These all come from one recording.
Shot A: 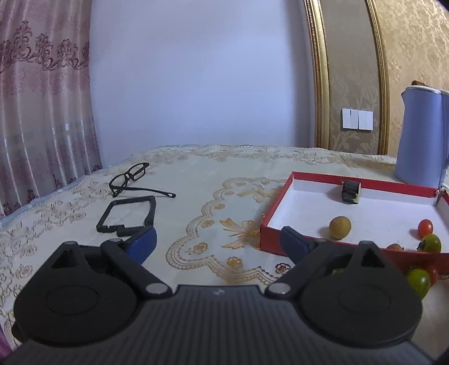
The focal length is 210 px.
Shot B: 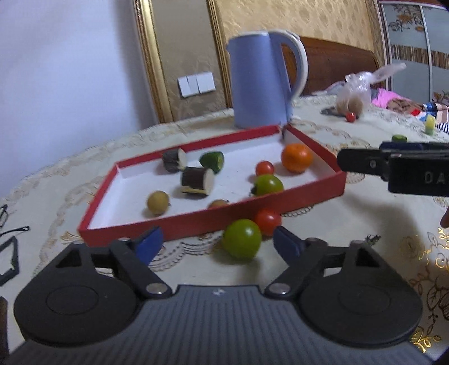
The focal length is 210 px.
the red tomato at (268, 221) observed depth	186 mm
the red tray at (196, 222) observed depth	199 mm
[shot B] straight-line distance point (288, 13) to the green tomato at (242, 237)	1517 mm
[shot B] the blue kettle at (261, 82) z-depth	421 mm
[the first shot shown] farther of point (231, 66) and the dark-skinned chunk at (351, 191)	point (231, 66)
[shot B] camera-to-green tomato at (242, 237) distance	166 mm
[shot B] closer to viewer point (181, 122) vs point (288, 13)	point (181, 122)
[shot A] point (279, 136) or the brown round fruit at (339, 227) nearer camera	the brown round fruit at (339, 227)
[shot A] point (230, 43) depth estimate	856 mm
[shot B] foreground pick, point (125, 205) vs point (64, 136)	point (125, 205)
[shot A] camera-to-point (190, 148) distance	751 mm
